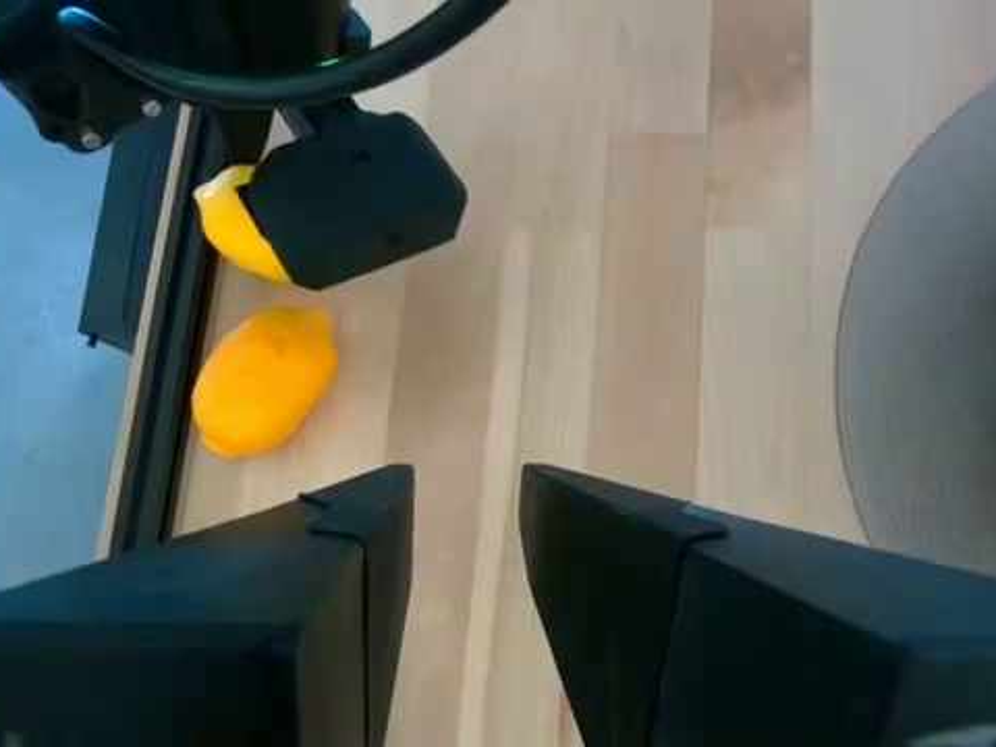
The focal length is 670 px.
(1) What's the lateral misalignment of the orange-yellow fruit at pixel (x=268, y=372) relative to the jaws?
Solution: 73 mm to the left.
(2) Approach-axis distance from fingertips to the orange-yellow fruit at pixel (x=268, y=372), please.
Solution: 181 mm.
